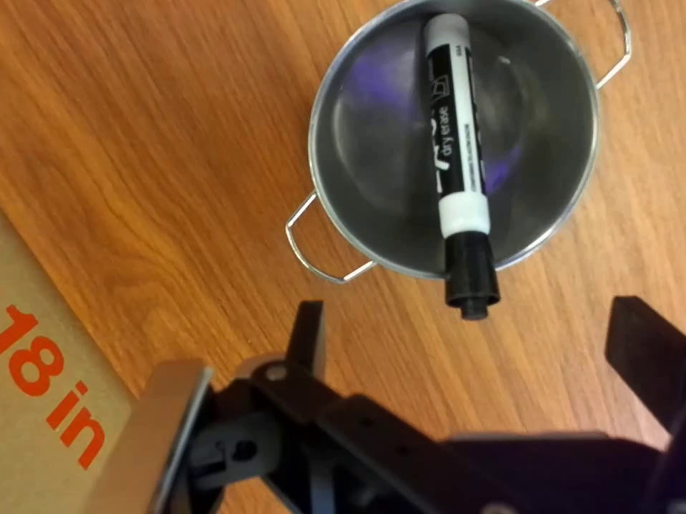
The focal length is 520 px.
1. what is distance between the spot at pixel x=387, y=265 and the marker near x=457, y=128
(1) 5.7 centimeters (2) 2.8 centimeters (3) 11.5 centimeters
1
2. Quick one: the spot at pixel x=623, y=198 or the marker near x=457, y=128, which is farther out from the camera?
(1) the marker near x=457, y=128 (2) the spot at pixel x=623, y=198
2
3. I need to know: is the spot at pixel x=387, y=265 over 12 centimeters from the camera?
(1) Yes (2) No
1
4. I want the one farther from the camera, the spot at pixel x=196, y=153 or the spot at pixel x=567, y=133.
(1) the spot at pixel x=567, y=133 (2) the spot at pixel x=196, y=153
2
5. What is the distance between the spot at pixel x=567, y=133 and the spot at pixel x=618, y=113, measured point to point?
(1) 15.3 centimeters (2) 10.0 centimeters (3) 6.5 centimeters
3
6. From the camera, how far is the spot at pixel x=496, y=337?
(1) 27.5 centimeters (2) 10.6 centimeters (3) 17.1 centimeters (4) 44.4 centimeters
1
7. How long would a straight line from the spot at pixel x=202, y=198 to the spot at pixel x=196, y=153 be?
(1) 2.2 centimeters (2) 4.4 centimeters
1
8. Could you estimate how far the spot at pixel x=202, y=198 is from the camera?
(1) 49.1 centimeters (2) 25.8 centimeters (3) 13.5 centimeters (4) 7.1 centimeters
2
